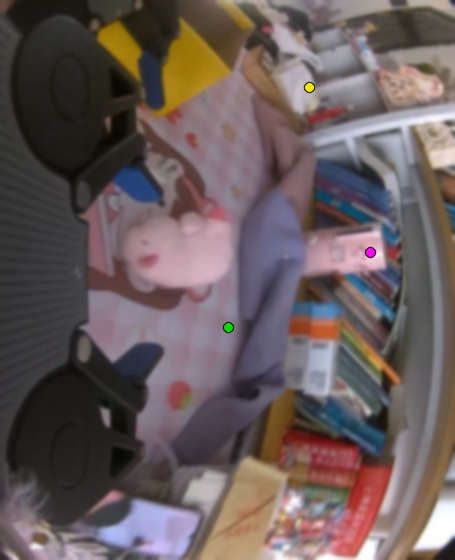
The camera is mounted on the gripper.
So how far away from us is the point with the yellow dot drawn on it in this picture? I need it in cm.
44.7 cm
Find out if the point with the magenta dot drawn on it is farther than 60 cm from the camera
No
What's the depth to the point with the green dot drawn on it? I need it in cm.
35.5 cm
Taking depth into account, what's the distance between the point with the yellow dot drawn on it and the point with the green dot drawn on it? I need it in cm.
52.4 cm
